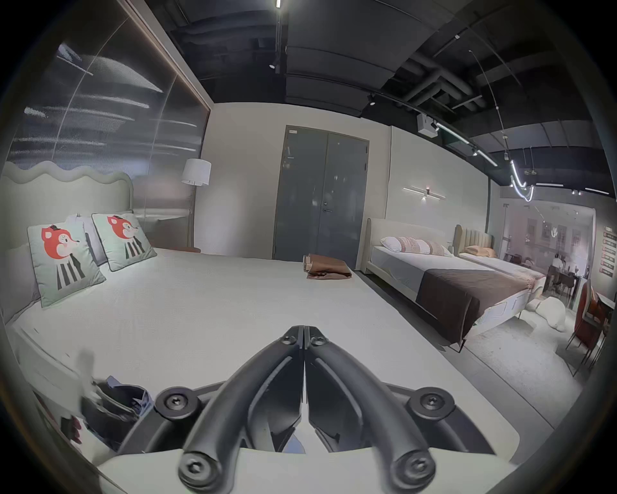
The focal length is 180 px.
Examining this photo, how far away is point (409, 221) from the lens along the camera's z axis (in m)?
3.12

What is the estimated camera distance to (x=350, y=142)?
2.73 m

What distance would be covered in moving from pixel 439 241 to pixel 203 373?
3.98 metres

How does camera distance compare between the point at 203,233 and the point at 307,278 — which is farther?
the point at 203,233

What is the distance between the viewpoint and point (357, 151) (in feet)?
9.10

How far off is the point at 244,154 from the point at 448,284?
3145 millimetres

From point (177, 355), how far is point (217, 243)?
2.71 metres

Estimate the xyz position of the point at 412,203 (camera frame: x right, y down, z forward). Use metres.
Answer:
(1.983, -0.848, 3.059)

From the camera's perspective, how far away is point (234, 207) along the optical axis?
2695 mm

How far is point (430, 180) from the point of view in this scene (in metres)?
3.02

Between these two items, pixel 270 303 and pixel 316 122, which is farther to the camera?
pixel 316 122

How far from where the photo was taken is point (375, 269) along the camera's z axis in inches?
104.72

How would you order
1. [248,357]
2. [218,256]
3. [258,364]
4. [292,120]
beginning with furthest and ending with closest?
[292,120]
[218,256]
[248,357]
[258,364]

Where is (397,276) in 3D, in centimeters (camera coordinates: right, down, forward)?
(108.9, 34.2, 204.5)

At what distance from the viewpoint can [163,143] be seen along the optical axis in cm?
146.5

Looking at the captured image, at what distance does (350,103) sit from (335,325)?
3.16 metres

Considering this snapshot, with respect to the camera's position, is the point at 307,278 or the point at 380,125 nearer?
the point at 307,278

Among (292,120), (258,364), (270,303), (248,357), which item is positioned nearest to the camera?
(258,364)

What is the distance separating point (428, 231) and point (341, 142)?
7.488ft

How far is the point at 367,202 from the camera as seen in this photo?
2967 mm

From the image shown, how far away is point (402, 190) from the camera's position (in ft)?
9.81

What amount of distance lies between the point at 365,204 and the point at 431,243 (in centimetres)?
136.6

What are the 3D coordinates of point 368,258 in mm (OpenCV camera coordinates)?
(998, 174, 2945)
